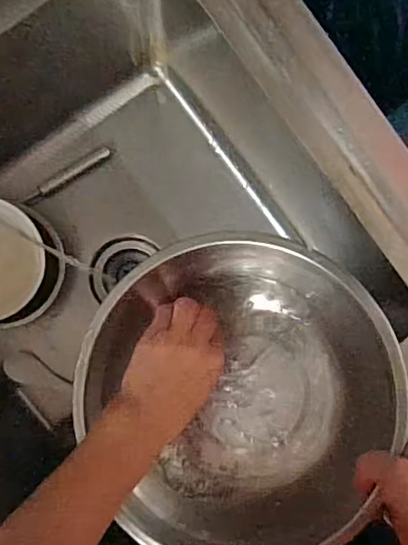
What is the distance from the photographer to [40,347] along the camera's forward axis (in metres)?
0.757

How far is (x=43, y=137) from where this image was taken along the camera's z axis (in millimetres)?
763

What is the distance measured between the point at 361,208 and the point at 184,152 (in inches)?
13.50

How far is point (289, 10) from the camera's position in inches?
19.81

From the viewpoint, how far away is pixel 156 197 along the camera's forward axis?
78.9 cm

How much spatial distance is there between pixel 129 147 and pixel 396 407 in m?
0.544

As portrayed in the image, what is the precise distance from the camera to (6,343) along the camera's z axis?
0.734m

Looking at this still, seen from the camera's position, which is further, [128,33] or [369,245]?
[128,33]

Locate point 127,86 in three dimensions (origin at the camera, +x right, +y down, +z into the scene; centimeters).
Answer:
(-10.8, -26.5, 77.6)

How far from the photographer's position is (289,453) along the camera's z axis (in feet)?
1.585

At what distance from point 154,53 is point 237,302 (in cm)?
43.0

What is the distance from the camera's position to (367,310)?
1.340 ft

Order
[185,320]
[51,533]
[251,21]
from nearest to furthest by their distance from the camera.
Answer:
[51,533] < [185,320] < [251,21]

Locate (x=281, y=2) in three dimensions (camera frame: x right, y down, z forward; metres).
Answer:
(0.074, -0.253, 0.504)

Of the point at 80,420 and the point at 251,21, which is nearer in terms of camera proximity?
the point at 80,420

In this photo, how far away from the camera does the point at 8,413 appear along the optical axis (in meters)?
0.737

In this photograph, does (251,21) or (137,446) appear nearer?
(137,446)

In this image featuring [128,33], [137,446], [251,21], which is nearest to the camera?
[137,446]

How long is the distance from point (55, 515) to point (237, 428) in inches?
7.61

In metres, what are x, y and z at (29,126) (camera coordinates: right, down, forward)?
(-0.237, -0.199, 0.748)

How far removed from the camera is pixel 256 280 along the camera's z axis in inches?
19.60

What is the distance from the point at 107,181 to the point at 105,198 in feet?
0.081

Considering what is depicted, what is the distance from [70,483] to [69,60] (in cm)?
57.7
